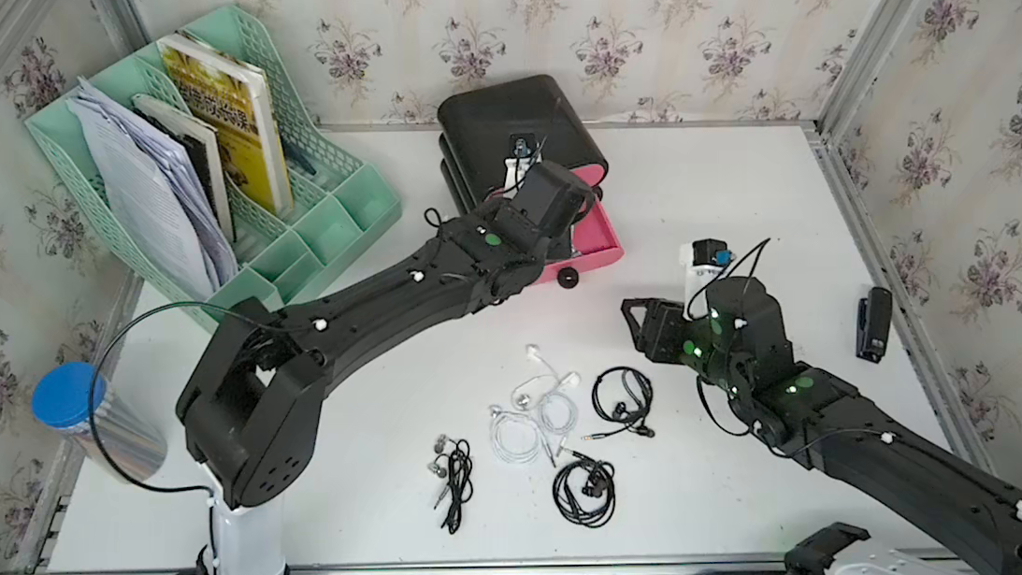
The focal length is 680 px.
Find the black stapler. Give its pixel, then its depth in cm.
(873, 311), 95.6 cm
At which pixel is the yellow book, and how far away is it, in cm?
(234, 96), 92.8 cm
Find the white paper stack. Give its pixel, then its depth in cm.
(151, 178), 77.6 cm
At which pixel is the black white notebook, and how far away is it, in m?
(205, 142), 0.924 m
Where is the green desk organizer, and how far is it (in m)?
(190, 147), 0.929 m
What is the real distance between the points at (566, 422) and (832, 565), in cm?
33.9
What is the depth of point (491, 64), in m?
1.18
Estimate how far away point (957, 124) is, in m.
0.98
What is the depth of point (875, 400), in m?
0.93
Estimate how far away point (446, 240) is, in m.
0.62
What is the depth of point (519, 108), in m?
1.02
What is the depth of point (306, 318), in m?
0.51
